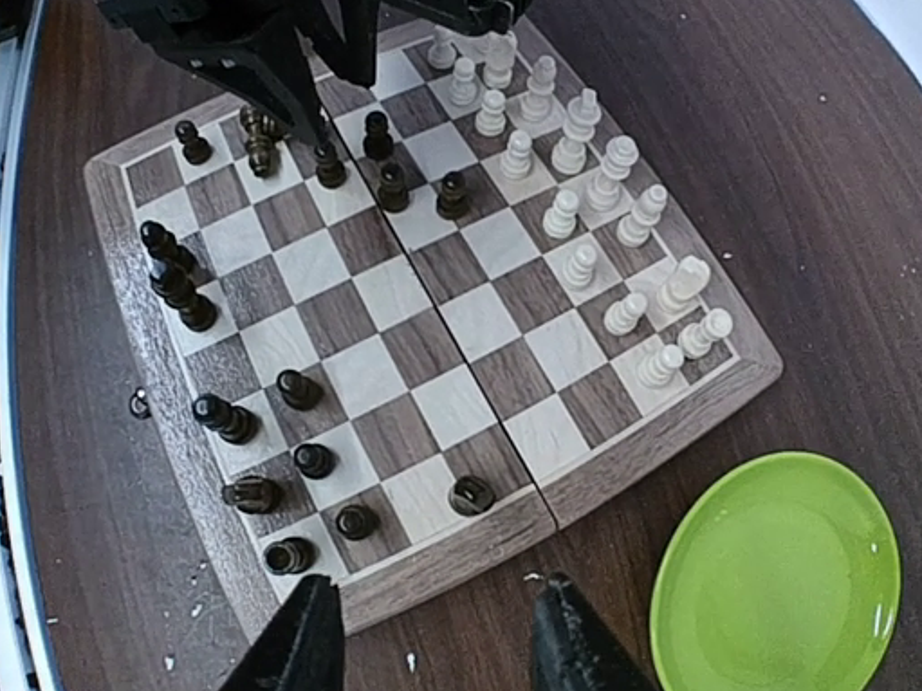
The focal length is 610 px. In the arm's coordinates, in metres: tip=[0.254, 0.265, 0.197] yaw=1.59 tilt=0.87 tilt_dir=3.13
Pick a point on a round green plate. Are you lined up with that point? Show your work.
Round green plate: pixel (778, 585)
Going straight down, the gripper lands at: (423, 571)
Offset right in the image ≈ 0.179 m
Offset up in the image ≈ -0.027 m
Image right, in the arm's axes = (cos(yaw), sin(yaw)) = (cos(1.59), sin(1.59)) = (-0.019, 1.000)
Image up, in the arm's axes = (-sin(yaw), cos(yaw)) = (-1.000, -0.019)
Move = offset right * image right + offset up * image up = 0.179 * (-0.019, 1.000) + (-0.027) * (-1.000, -0.019) = (0.024, 0.180) m
Goal = tip + move = (0.254, 0.265) + (0.024, 0.180) = (0.278, 0.445) m
Distance to move = sqrt(0.024^2 + 0.180^2) = 0.182 m
Lined up (within 0.02 m)? 0.182 >= 0.02, so no
